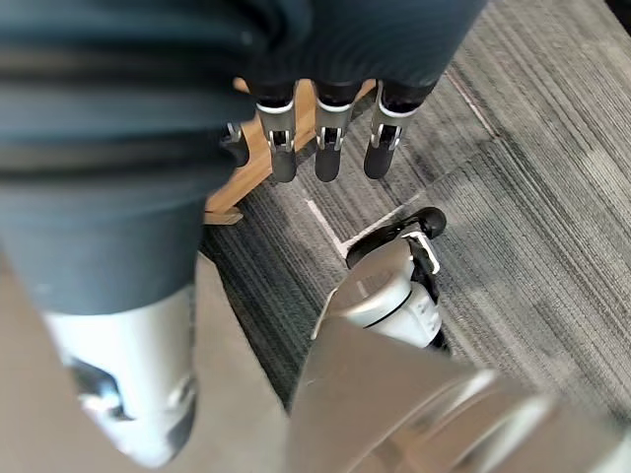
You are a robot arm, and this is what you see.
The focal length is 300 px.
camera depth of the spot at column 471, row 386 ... 16.1 centimeters
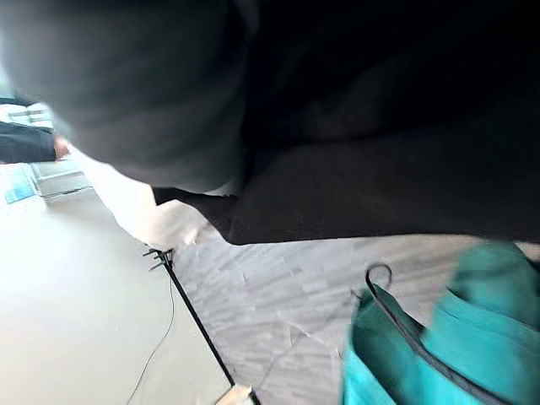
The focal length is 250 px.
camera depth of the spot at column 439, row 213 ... 8.3 centimeters
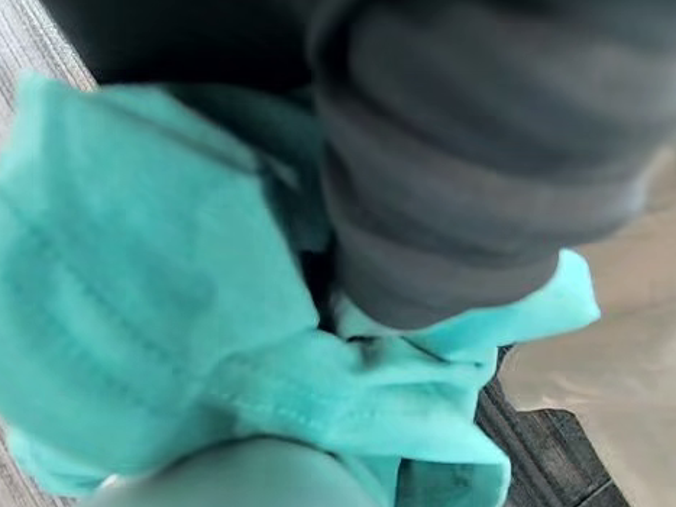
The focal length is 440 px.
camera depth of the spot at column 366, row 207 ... 7.7 centimeters
